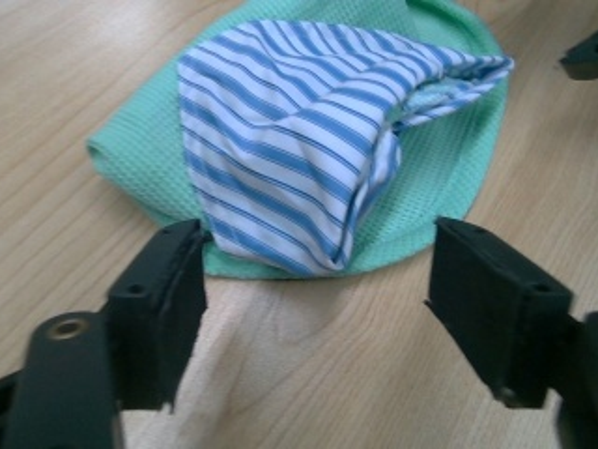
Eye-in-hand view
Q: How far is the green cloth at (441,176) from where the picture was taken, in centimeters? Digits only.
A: 17.2
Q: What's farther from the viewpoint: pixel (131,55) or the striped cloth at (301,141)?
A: pixel (131,55)
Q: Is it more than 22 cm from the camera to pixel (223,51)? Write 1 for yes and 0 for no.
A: 0
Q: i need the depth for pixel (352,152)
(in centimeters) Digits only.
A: 12.6
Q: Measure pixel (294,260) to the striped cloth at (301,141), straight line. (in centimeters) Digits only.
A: 4.0
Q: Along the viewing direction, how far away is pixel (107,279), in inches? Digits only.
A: 5.7
